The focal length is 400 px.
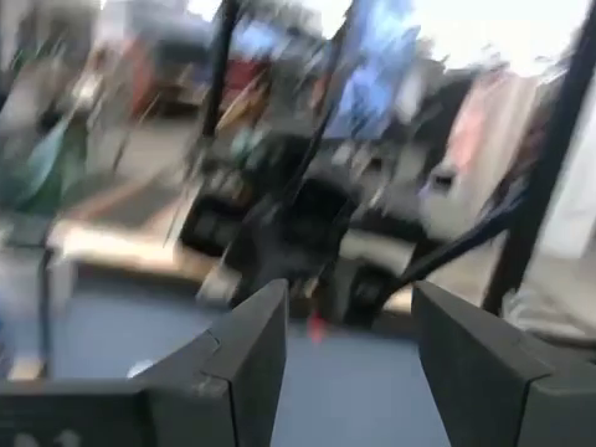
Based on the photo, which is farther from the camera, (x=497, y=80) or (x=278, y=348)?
(x=497, y=80)

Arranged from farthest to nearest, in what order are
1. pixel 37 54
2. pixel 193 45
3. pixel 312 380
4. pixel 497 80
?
pixel 193 45 → pixel 37 54 → pixel 497 80 → pixel 312 380

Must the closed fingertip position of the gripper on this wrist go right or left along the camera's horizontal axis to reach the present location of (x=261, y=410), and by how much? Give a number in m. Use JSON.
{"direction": "left", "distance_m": 0.022}

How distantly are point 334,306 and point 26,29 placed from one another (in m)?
4.39

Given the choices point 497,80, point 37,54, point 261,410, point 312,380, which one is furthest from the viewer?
point 37,54

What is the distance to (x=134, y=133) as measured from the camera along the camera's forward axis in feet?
14.17

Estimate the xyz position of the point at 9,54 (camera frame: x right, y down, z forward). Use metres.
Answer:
(-2.415, -1.420, 3.457)

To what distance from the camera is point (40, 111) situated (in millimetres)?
3702

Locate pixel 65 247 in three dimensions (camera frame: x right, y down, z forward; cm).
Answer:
(-32.0, 3.4, 56.5)

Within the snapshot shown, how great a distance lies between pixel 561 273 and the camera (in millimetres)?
3464

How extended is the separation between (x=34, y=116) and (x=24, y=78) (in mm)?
318

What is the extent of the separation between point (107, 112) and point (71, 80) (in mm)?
401

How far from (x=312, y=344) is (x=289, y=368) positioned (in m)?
0.06

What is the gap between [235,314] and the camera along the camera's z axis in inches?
3.25

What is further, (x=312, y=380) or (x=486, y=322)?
(x=312, y=380)

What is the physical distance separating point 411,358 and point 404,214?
465 millimetres

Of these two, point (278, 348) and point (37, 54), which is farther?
point (37, 54)

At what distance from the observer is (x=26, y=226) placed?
1.628 ft

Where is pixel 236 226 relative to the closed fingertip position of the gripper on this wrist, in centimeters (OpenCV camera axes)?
(-6.3, -1.8, 21.1)

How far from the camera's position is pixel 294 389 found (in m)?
0.47

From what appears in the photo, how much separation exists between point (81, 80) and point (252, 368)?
4.51 m

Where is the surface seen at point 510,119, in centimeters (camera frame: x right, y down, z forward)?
(160.1, -77.8, 294.3)

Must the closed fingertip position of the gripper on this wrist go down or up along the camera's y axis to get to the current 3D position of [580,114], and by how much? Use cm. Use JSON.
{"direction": "up", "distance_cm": 15.7}

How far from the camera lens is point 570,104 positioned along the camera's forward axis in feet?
1.59

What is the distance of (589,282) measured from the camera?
11.007 ft

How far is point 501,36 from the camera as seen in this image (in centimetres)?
274.5

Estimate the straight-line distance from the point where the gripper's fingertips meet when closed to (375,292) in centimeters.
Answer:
25.4
